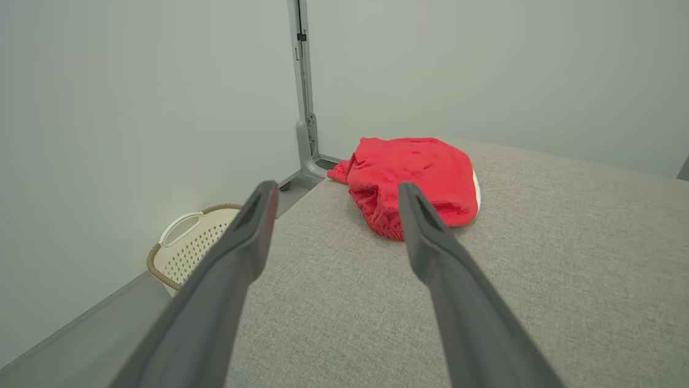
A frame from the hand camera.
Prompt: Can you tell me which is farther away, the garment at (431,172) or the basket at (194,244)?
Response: The basket

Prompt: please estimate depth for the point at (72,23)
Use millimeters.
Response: 402 mm

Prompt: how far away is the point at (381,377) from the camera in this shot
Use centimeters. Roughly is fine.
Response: 22 cm

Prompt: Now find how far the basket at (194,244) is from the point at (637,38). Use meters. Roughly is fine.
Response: 1.01 m

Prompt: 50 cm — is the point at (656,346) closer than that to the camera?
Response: Yes

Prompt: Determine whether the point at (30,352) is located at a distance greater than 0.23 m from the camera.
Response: Yes

